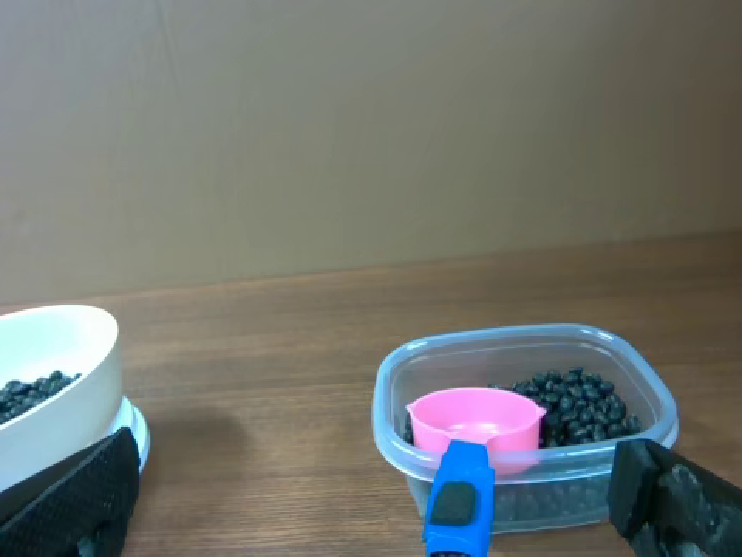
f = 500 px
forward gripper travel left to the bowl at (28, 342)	10.0 in.
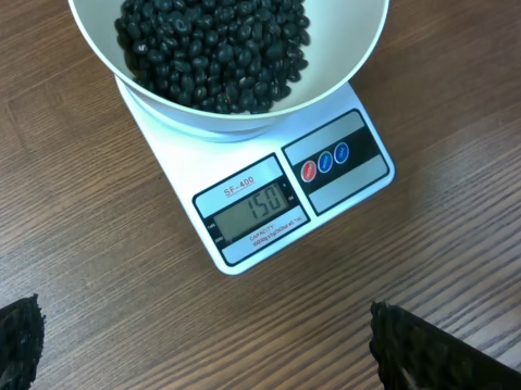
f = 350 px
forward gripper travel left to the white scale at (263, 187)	6.1 in.
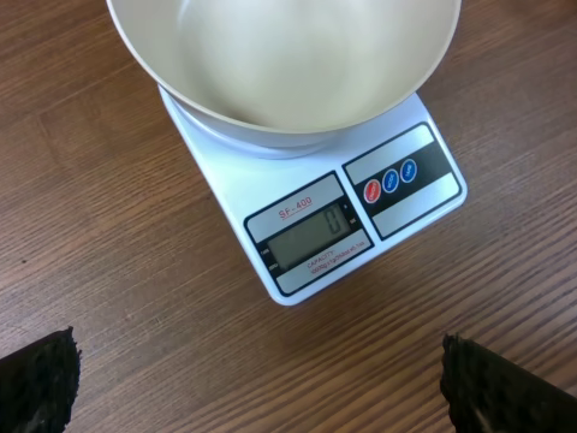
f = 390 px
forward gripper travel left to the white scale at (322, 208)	6.0 in.
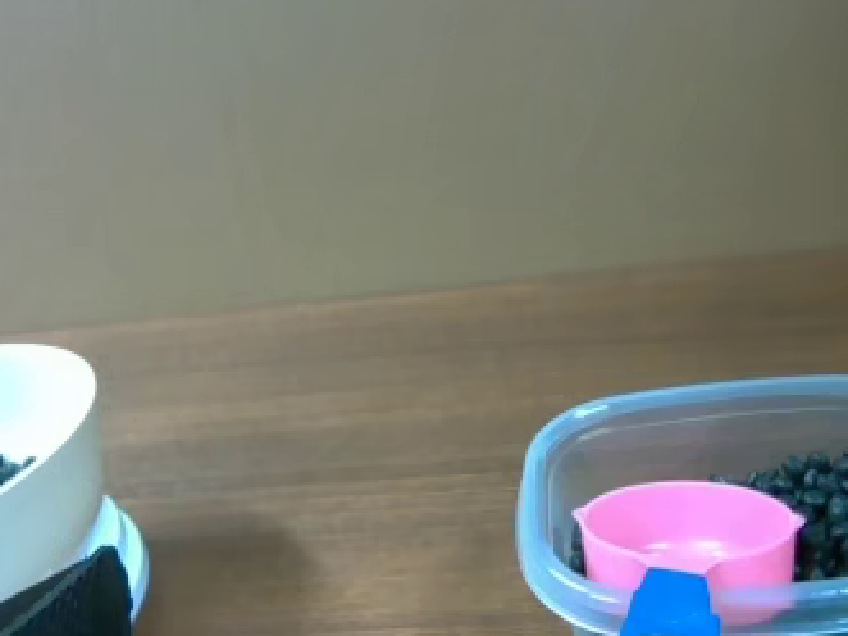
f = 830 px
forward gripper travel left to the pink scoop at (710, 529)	6.9 in.
